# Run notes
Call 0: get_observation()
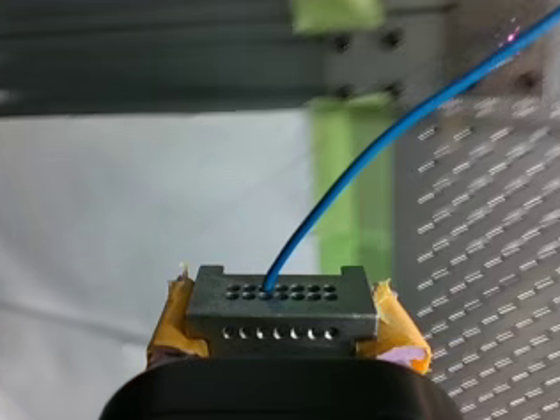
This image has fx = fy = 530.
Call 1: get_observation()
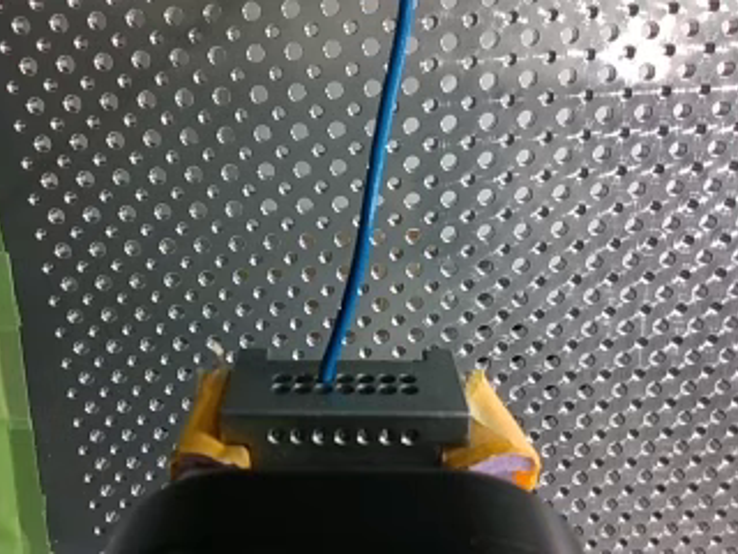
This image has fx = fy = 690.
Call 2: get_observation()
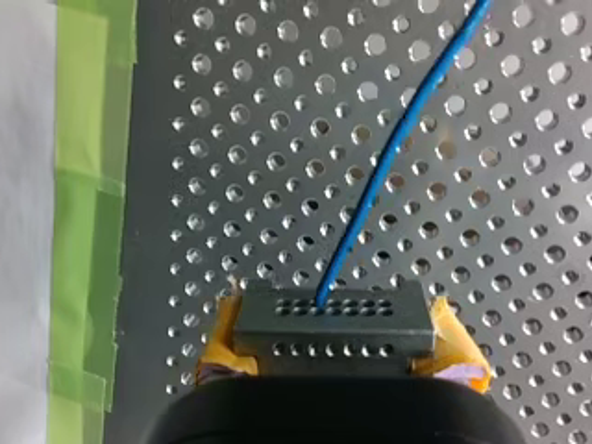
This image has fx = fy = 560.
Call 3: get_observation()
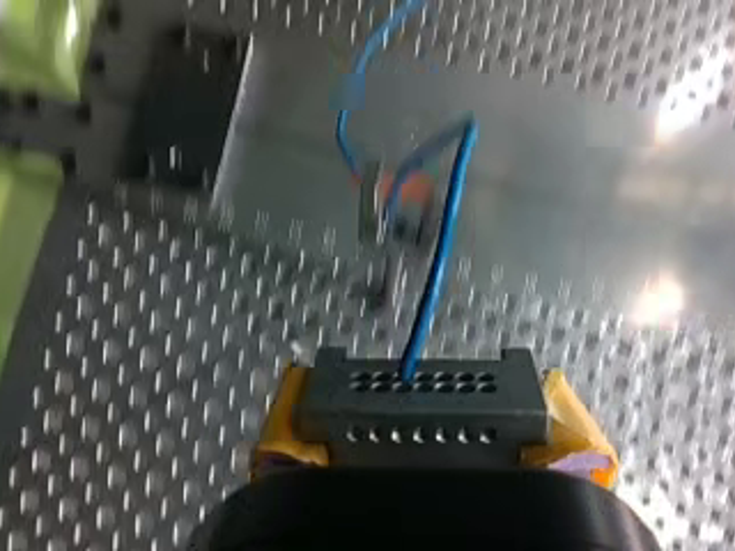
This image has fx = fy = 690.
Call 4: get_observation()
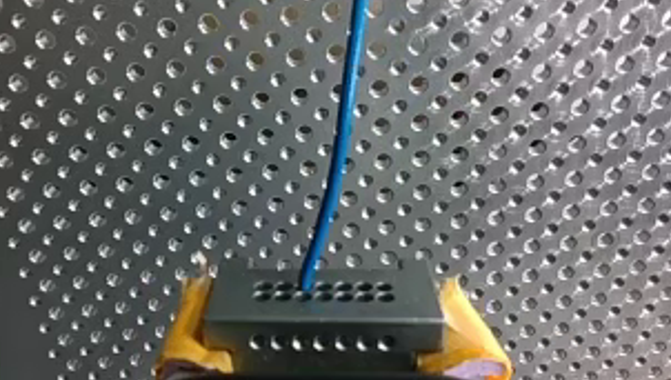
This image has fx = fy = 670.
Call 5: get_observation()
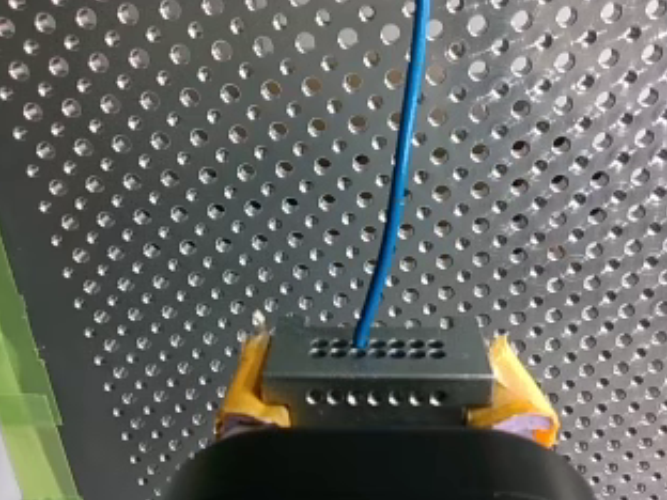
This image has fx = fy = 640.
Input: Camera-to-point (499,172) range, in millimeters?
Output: 328 mm.
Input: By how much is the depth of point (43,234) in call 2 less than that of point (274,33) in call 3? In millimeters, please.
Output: 102 mm.
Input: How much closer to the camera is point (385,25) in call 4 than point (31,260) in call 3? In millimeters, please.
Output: 71 mm.
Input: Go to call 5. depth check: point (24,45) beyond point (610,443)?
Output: No.
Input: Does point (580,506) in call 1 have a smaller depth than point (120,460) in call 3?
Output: No.
